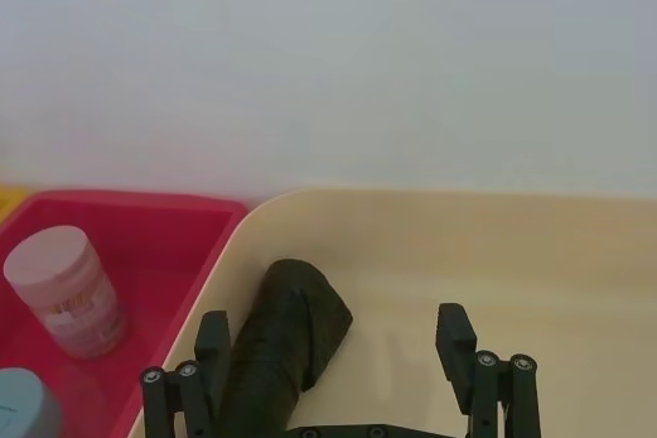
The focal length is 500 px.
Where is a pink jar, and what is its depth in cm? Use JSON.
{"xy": [54, 272], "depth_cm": 28.4}
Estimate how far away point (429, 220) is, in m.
0.321
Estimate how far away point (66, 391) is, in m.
0.313
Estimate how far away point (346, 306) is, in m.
0.342
